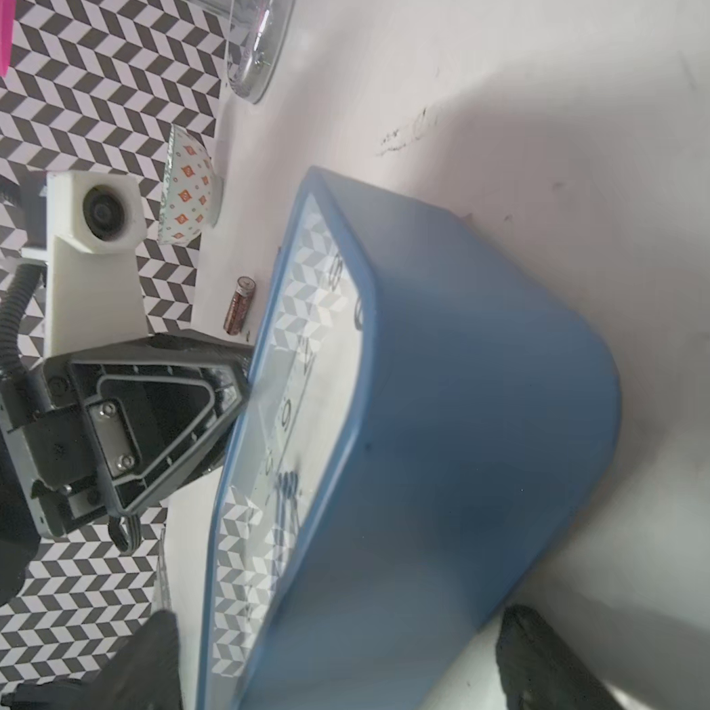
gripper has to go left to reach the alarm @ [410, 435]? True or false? false
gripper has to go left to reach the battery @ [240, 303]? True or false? true
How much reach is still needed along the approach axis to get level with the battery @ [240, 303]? The battery @ [240, 303] is 22 cm ahead.
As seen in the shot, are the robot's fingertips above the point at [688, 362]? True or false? False.
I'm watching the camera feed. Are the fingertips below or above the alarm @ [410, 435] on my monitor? The fingertips appear below the alarm @ [410, 435] in the photo.
